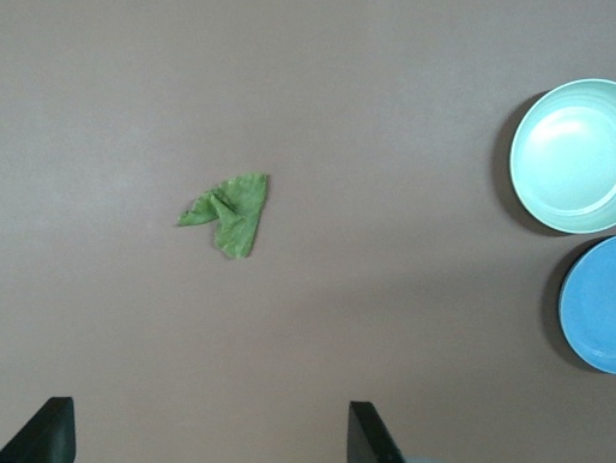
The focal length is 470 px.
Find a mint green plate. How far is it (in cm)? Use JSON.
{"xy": [567, 142], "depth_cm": 61.7}
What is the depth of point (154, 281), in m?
0.643
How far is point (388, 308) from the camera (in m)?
0.648
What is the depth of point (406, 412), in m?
0.664
